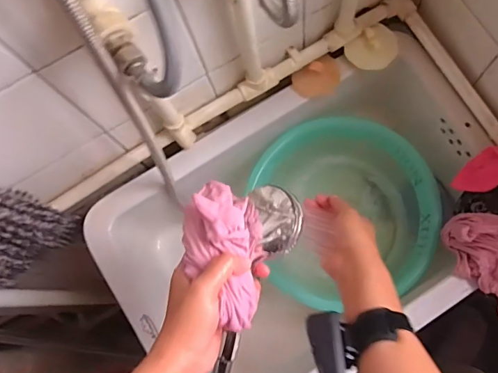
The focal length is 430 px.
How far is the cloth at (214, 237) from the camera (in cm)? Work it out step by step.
Endpoints: (226, 184), (221, 328)
True size ≈ 14.0 cm
Size in pixels = √((226 − 221)² + (328 − 184)²) = 144 px
Distance = focal length × true size / size in pixels = 430 × 14.0 / 144 = 41.8 cm
